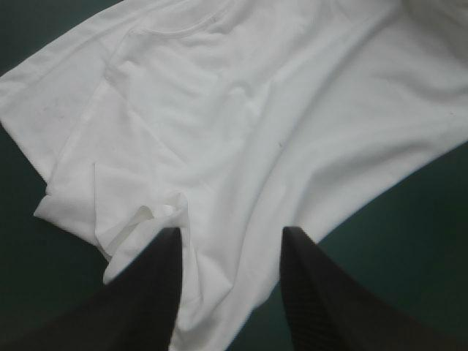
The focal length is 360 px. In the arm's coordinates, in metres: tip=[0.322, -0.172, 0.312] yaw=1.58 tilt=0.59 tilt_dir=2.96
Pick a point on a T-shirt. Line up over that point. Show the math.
T-shirt: pixel (241, 110)
Where the gripper would land: (204, 241)
Offset right in the picture ≈ 0.040 m
Offset up in the picture ≈ 0.134 m
Picture right, in the arm's axes = (cos(yaw), sin(yaw)) = (cos(1.58), sin(1.58)) = (-0.009, 1.000)
Picture up, in the arm's axes = (-sin(yaw), cos(yaw)) = (-1.000, -0.009)
Move = offset right * picture right + offset up * picture up = 0.040 * (-0.009, 1.000) + 0.134 * (-1.000, -0.009) = (-0.134, 0.039) m
Target = tip + move = (0.322, -0.172) + (-0.134, 0.039) = (0.188, -0.133) m
Length of the move = sqrt((-0.134)^2 + 0.039^2) = 0.140 m
Lined up to begin with (within 0.02 m)? 0.140 >= 0.02, so no
